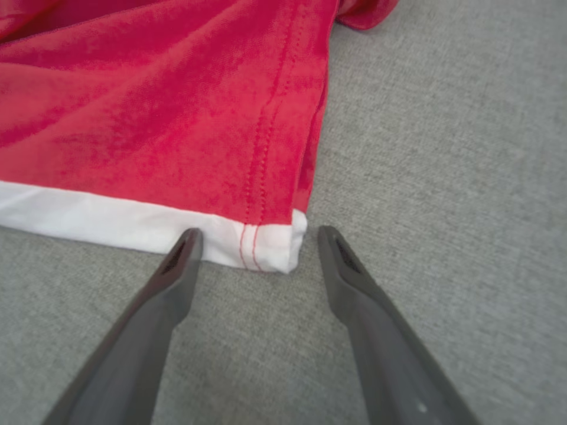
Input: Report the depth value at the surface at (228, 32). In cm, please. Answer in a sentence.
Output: I'd estimate 10.8 centimetres.
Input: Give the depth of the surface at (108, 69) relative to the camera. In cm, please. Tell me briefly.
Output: About 11.5 centimetres from the camera.
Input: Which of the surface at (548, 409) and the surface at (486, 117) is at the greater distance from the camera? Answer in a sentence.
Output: The surface at (486, 117) is further.
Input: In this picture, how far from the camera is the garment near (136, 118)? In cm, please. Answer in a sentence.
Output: The garment near (136, 118) sits about 10.4 centimetres away.
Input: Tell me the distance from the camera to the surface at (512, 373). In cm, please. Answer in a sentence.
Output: The surface at (512, 373) sits about 8.8 centimetres away.
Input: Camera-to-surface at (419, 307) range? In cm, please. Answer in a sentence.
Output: The depth is 9.2 centimetres.
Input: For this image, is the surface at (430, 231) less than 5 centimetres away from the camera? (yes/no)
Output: No.
